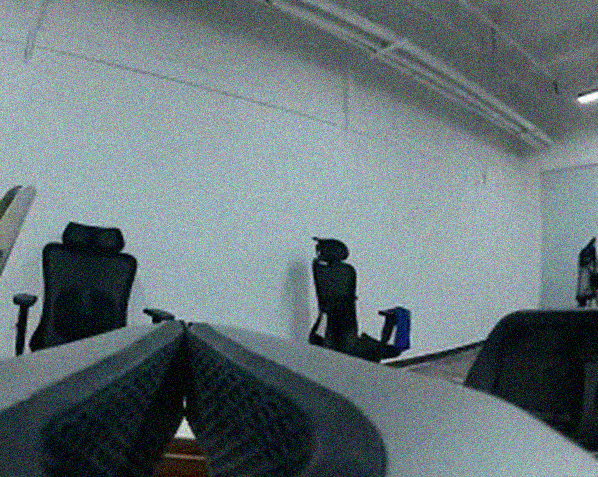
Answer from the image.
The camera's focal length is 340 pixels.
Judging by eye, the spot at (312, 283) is 6.2 m from the camera.
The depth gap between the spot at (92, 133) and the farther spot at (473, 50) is 4.0 m.
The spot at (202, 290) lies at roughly 5.0 m from the camera.
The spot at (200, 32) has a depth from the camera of 4.8 m.
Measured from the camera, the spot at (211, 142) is 5.0 m away.
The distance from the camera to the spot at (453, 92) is 7.4 m.
